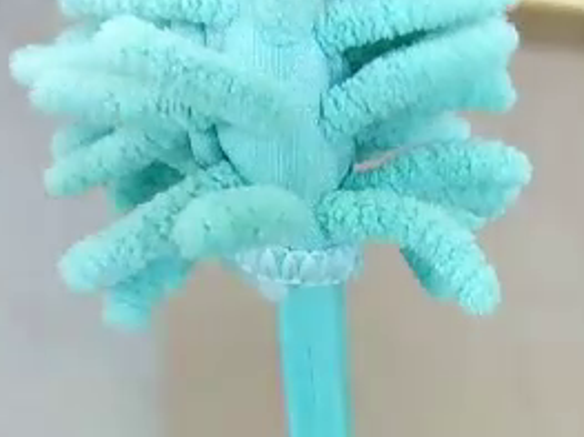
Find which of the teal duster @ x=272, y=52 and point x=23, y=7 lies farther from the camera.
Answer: point x=23, y=7
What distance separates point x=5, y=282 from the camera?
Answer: 153.6 centimeters
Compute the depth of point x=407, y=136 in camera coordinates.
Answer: 11.1 centimeters
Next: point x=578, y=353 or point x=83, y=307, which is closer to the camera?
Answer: point x=578, y=353
